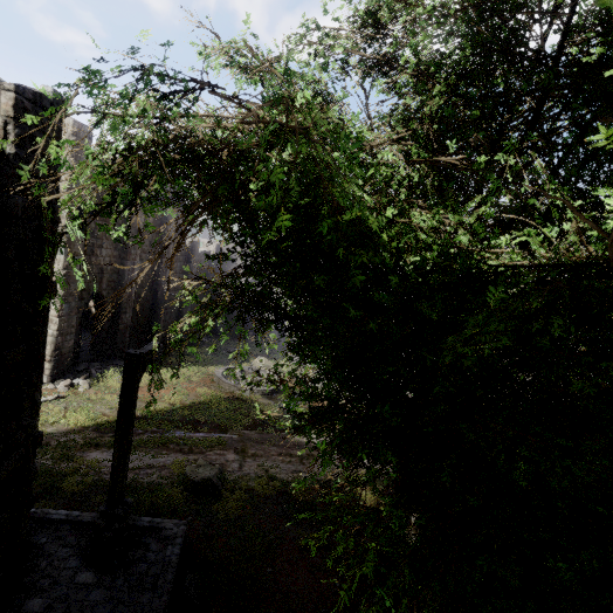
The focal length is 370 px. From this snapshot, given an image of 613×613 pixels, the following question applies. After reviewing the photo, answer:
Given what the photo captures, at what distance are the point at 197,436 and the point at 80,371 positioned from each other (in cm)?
850

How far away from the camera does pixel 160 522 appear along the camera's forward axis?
30.6 feet

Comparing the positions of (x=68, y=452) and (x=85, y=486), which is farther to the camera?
(x=68, y=452)

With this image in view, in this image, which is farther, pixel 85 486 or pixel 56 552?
pixel 85 486

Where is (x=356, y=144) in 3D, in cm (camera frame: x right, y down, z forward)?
(21, -68, 162)

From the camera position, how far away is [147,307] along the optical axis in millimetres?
26418

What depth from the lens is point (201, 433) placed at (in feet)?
51.3

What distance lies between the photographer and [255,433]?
54.3 ft

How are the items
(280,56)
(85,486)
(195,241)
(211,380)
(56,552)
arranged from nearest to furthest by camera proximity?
1. (280,56)
2. (56,552)
3. (85,486)
4. (211,380)
5. (195,241)

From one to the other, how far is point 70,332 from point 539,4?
21.1m

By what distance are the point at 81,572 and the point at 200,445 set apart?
699 centimetres

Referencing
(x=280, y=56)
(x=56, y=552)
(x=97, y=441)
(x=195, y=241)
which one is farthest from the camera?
(x=195, y=241)

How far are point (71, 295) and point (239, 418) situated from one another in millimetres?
10283

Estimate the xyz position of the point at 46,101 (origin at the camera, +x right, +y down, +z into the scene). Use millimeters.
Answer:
(-4041, -3161, 5862)

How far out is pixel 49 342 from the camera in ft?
58.5

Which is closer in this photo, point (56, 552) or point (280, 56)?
point (280, 56)

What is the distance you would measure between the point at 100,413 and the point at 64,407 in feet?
5.30

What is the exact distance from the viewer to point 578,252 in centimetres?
216

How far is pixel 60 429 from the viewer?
46.0 feet

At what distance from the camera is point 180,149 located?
97.9 inches

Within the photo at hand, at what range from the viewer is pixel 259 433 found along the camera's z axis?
1660 cm

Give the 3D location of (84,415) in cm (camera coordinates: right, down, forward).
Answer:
(-902, 447, 1481)

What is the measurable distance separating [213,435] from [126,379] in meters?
8.75
